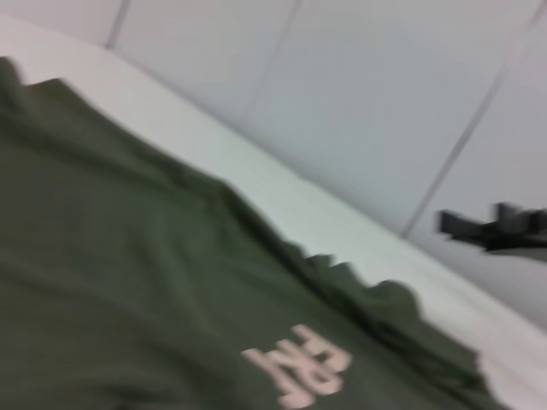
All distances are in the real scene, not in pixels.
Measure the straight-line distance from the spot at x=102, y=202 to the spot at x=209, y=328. Roughly 169 millimetres.
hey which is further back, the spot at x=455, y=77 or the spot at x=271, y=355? The spot at x=455, y=77.
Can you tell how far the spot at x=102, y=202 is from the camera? Maybe 444 millimetres.
